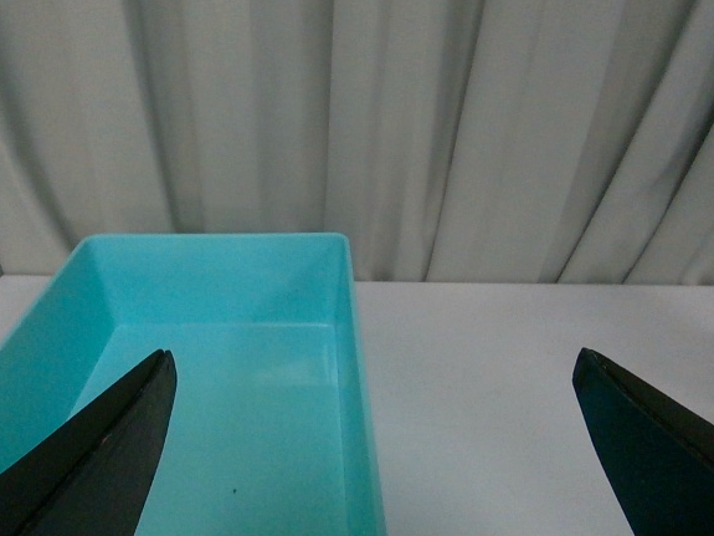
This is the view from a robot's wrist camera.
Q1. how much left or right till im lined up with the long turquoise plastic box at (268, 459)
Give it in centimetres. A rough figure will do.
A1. left 5

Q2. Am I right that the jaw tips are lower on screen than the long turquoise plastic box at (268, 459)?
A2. no

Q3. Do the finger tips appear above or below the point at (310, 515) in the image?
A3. above

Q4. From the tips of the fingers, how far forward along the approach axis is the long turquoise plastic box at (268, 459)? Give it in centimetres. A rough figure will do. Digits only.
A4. 16

